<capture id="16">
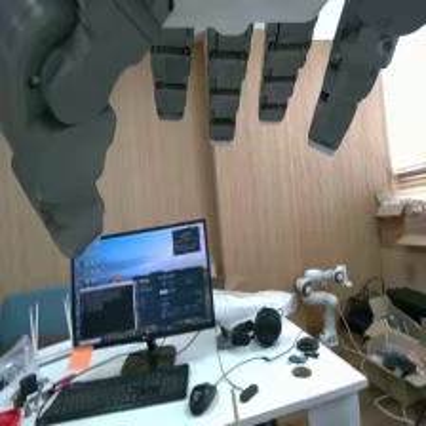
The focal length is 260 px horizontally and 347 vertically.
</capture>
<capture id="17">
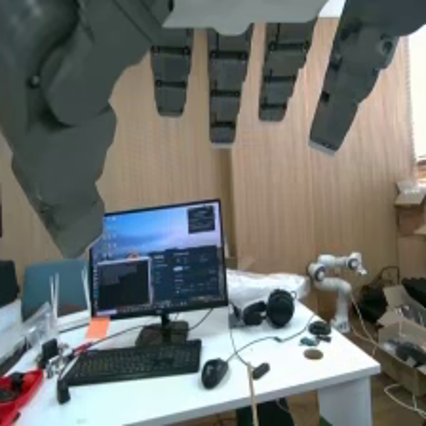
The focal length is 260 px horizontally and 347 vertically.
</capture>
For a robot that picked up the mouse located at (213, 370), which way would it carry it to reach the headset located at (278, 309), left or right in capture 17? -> right
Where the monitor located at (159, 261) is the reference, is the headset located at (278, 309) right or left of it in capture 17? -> right
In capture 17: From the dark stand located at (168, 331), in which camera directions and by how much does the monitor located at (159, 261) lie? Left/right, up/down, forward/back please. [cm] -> left: 3.7 cm, up: 21.3 cm, back: 0.2 cm
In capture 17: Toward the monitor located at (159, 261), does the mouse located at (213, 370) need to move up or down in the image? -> up
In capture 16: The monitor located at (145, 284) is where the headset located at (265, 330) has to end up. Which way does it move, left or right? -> left
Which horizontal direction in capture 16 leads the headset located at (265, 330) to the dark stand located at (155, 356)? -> left
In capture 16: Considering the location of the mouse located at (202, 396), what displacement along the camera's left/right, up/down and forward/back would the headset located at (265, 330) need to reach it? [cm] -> left: 22.8 cm, down: 4.8 cm, back: 27.4 cm
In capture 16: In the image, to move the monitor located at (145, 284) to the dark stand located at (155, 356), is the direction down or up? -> down
